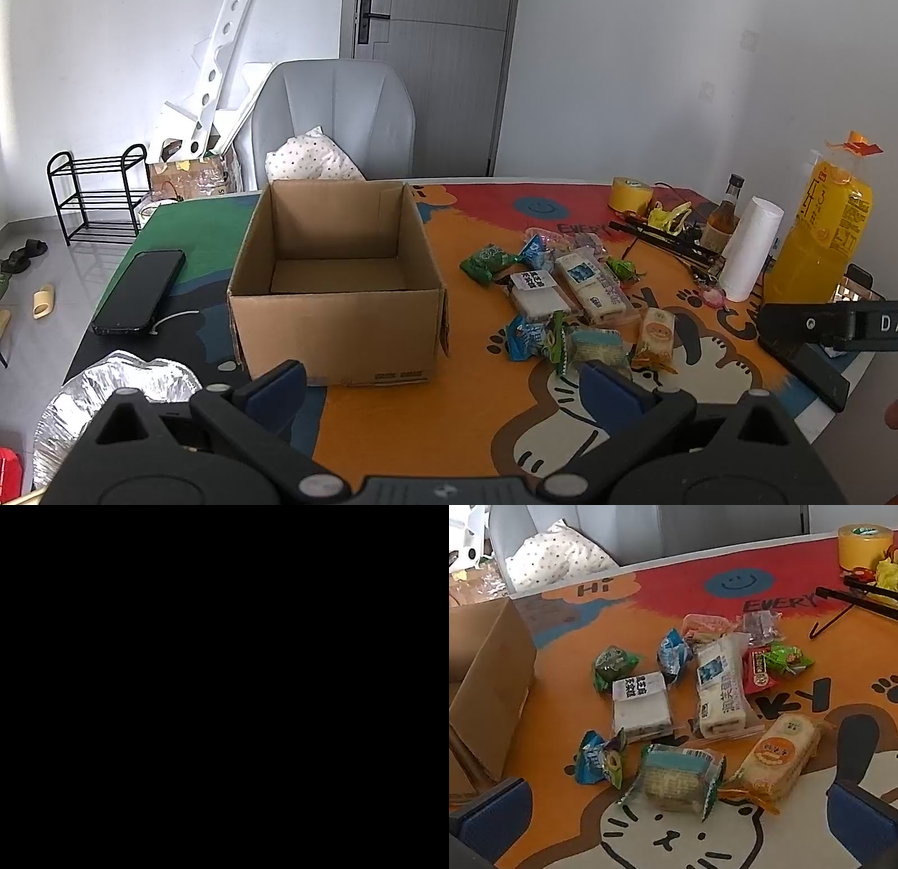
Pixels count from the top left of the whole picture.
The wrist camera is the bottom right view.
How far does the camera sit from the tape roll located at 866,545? The depth is 57.8 centimetres.
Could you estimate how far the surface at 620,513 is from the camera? Maybe 120.2 centimetres.
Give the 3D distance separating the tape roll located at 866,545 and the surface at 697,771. It comes to 42.0 centimetres.
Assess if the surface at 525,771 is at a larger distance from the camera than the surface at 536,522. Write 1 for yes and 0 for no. 0
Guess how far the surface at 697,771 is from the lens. 35.2 centimetres, roughly.
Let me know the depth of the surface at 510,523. I'd estimate 116.7 centimetres.
